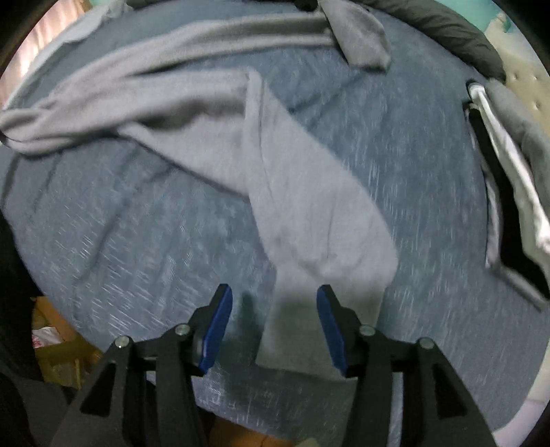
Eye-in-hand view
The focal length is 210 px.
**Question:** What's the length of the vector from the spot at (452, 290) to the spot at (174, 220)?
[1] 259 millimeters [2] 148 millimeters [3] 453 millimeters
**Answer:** 1

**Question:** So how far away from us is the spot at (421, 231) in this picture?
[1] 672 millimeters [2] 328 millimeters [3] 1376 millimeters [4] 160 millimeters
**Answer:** 4

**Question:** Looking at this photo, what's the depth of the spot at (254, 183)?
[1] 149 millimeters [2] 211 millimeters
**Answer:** 1

